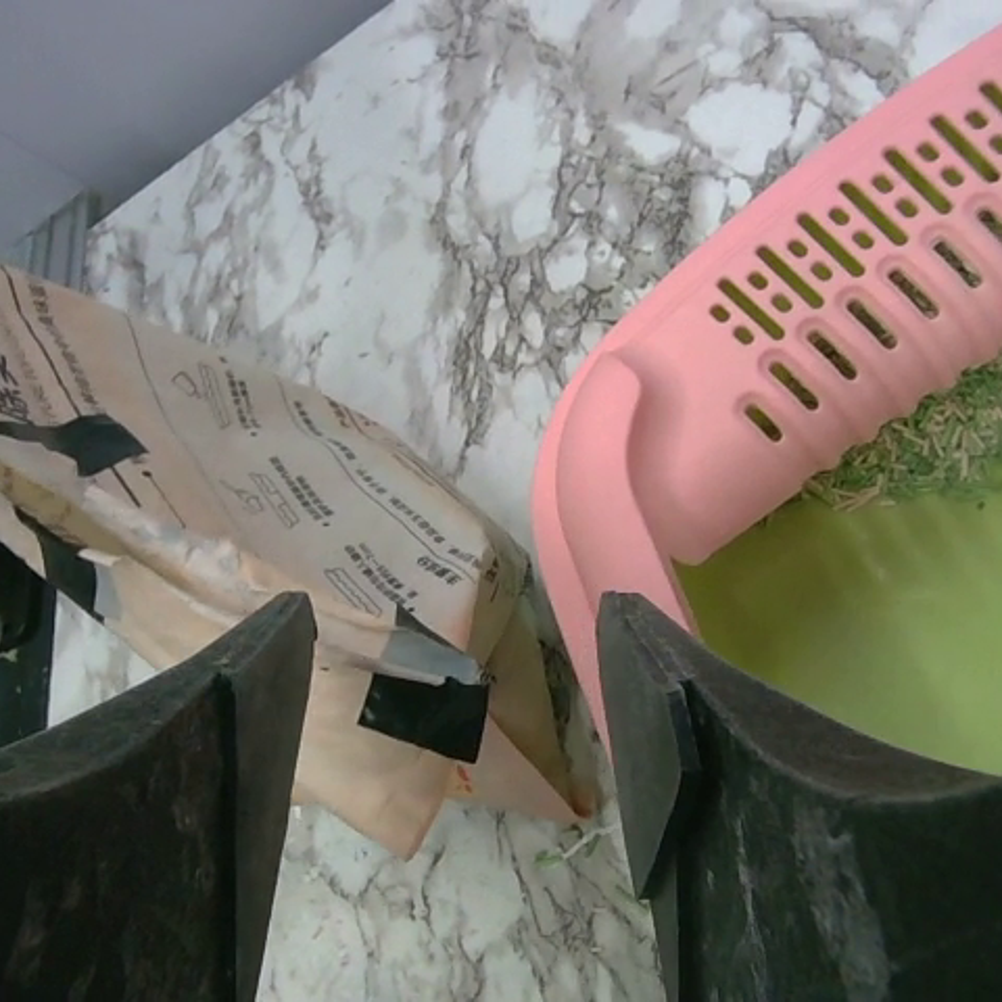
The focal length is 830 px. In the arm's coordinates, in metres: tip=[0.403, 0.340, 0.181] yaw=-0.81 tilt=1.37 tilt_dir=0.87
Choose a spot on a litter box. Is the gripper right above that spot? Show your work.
Litter box: at (973, 627)
Going straight down, the gripper lands at: (693, 741)
Offset right in the image ≈ 0.091 m
Offset up in the image ≈ 0.024 m
Image right, in the arm's axes = (cos(yaw), sin(yaw)) = (cos(-0.81), sin(-0.81)) = (0.689, -0.724)
Image up, in the arm's axes = (-sin(yaw), cos(yaw)) = (0.724, 0.689)
Move = offset right × image right + offset up × image up = 0.091 × (0.689, -0.724) + 0.024 × (0.724, 0.689) = (0.080, -0.049) m
New position = tip + move = (0.403, 0.340) + (0.080, -0.049) = (0.483, 0.291) m
Distance to move = √(0.080² + (-0.049)²) = 0.094 m
Lined up (within 0.02 m)? 0.094 ≥ 0.02, so no
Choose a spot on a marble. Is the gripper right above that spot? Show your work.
Marble: at (435, 218)
Going straight down, the gripper lands at: (693, 741)
Offset right in the image ≈ -0.104 m
Offset up in the image ≈ 0.284 m
Image right, in the arm's axes = (cos(yaw), sin(yaw)) = (cos(-0.81), sin(-0.81)) = (0.689, -0.724)
Image up, in the arm's axes = (-sin(yaw), cos(yaw)) = (0.724, 0.689)
Move = offset right × image right + offset up × image up = -0.104 × (0.689, -0.724) + 0.284 × (0.724, 0.689) = (0.134, 0.271) m
New position = tip + move = (0.403, 0.340) + (0.134, 0.271) = (0.537, 0.611) m
Distance to move = √(0.134² + 0.271²) = 0.302 m
Lined up (within 0.02 m)? 0.302 ≥ 0.02, so no
